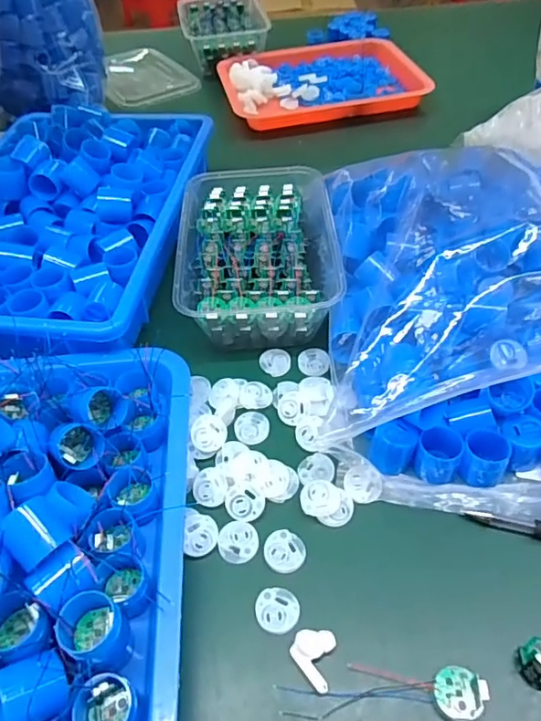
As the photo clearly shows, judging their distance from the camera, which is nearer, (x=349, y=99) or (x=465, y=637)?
(x=465, y=637)

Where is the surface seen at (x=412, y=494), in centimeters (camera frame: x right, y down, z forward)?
(9.7, 9.1, 36.3)

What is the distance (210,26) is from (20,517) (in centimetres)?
87.6

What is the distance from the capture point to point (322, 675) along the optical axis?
11.49 inches

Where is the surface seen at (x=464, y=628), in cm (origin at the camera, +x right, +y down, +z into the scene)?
(11.3, 15.6, 30.9)

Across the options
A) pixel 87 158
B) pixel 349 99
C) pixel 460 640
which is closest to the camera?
pixel 460 640

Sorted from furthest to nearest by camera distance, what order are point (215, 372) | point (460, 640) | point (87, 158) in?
point (87, 158), point (215, 372), point (460, 640)

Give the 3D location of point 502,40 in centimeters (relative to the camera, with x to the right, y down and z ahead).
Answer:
(58.9, -81.4, 135.3)

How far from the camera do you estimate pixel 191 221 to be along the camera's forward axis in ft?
1.648

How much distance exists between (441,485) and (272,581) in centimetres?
13.4

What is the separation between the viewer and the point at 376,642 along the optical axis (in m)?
0.307

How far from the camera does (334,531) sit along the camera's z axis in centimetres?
34.9

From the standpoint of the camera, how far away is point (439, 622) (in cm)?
31.3

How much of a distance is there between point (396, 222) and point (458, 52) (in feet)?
4.106

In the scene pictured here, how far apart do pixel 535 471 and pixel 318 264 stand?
0.254 metres

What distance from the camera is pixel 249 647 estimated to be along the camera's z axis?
12.10 inches

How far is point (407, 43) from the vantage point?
1.487 m

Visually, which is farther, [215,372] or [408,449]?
[215,372]

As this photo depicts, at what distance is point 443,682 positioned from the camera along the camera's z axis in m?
0.285

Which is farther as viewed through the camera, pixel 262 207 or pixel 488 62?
pixel 488 62

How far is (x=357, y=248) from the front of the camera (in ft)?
1.503

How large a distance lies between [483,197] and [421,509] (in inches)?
12.19

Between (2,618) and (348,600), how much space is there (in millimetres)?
194
